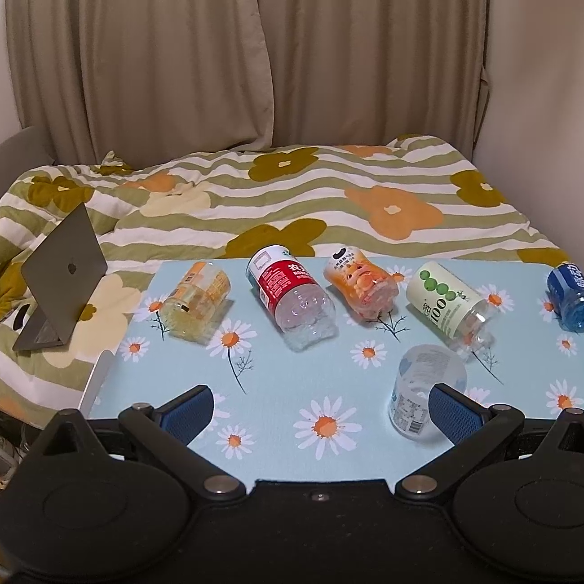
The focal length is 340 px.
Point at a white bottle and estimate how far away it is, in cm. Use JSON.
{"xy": [303, 311], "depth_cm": 36.2}
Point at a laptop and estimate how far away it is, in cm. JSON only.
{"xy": [64, 270], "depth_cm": 57.7}
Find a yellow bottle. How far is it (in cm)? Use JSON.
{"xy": [191, 305], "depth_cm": 34.9}
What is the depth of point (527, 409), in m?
0.31
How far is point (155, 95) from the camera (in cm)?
110.1
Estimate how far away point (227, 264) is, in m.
0.47
